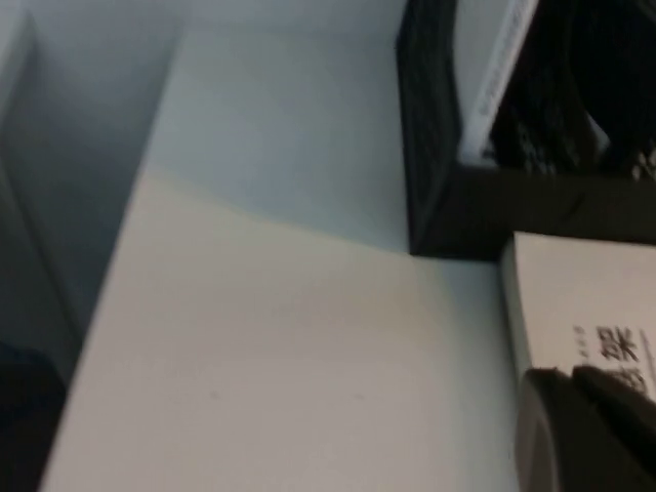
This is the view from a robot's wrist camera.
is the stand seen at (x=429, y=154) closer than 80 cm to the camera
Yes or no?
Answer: yes
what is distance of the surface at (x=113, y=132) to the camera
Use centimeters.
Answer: 69.8 cm
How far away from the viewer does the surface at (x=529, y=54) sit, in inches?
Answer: 18.9 in
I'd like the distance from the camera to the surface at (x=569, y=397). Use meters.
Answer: 0.096 m
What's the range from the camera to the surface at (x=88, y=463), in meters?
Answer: 0.324 m
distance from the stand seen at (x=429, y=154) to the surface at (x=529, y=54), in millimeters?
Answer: 130 mm
